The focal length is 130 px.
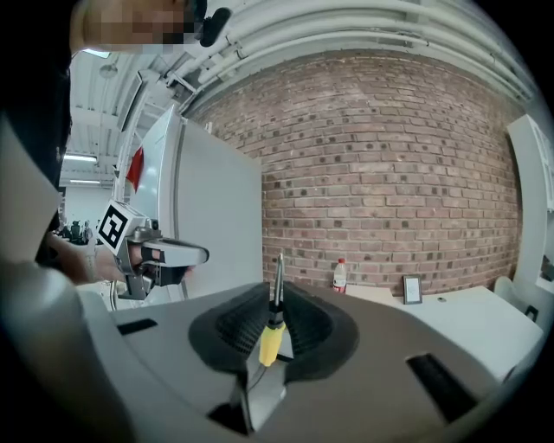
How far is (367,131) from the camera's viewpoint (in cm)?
56.8

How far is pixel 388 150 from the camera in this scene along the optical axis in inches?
21.03

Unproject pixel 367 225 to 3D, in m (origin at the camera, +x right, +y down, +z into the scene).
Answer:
(0.476, 0.032, 0.613)

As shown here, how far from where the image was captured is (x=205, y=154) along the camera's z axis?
0.394m

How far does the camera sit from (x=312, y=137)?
0.698 metres

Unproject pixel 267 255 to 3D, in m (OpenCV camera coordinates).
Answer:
(-0.074, 0.247, 0.864)

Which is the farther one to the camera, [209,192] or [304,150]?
[304,150]

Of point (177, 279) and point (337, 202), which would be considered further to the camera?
point (337, 202)

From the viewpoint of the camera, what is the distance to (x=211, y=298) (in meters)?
0.070

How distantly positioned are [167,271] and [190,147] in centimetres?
35.9

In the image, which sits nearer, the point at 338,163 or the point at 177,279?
the point at 177,279

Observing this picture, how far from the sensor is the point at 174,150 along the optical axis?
0.283 metres

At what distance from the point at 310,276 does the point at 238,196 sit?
61.7 cm

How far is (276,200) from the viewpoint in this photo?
0.816 meters

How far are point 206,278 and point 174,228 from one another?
20.9 cm

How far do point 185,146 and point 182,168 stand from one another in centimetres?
7.1

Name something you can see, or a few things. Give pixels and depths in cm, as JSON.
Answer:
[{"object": "yellow-handled screwdriver", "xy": [273, 337], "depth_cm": 10.9}]

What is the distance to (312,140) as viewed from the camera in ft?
2.292
